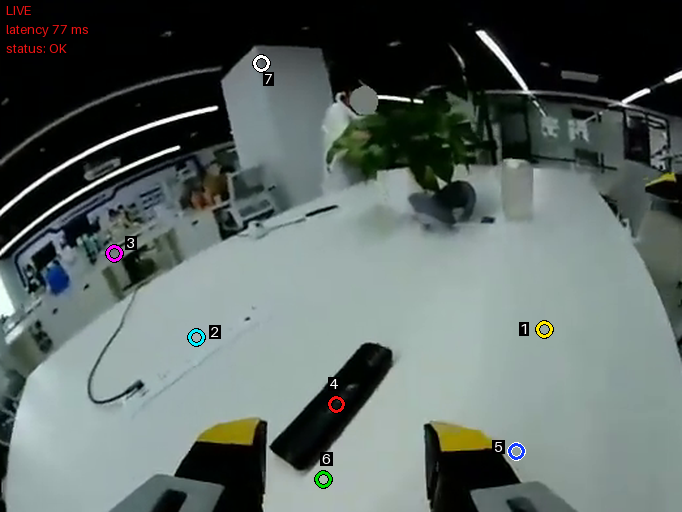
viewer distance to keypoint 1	0.24 m
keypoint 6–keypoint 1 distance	0.27 m
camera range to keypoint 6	0.16 m
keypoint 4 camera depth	0.22 m
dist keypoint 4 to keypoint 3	2.62 m
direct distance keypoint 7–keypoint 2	3.14 m
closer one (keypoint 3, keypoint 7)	Keypoint 3
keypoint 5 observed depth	0.14 m
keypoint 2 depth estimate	0.39 m
